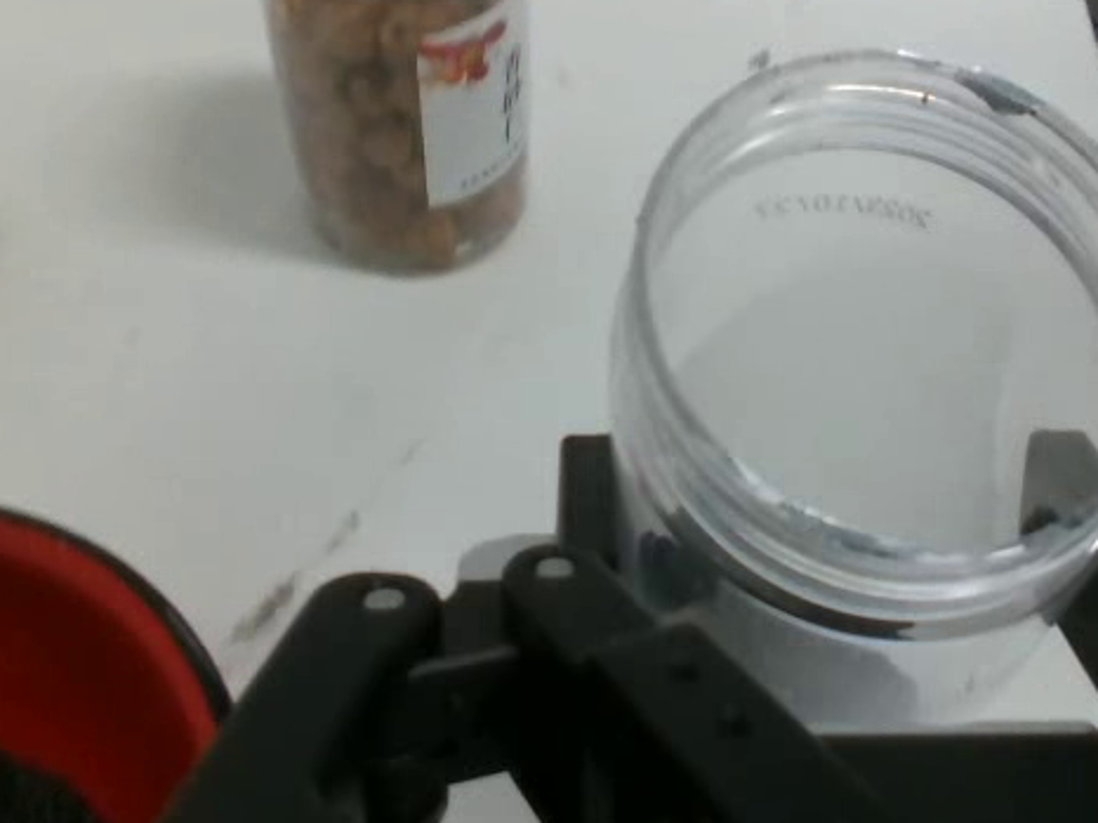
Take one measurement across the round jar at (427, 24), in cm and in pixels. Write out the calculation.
Physical size ≈ 5.9 cm
Edge pixels: (269, 24), (526, 24)
Size in the image = 526 - 269 = 257 px
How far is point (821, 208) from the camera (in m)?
0.190
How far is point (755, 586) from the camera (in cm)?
15.9
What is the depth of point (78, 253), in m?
0.387
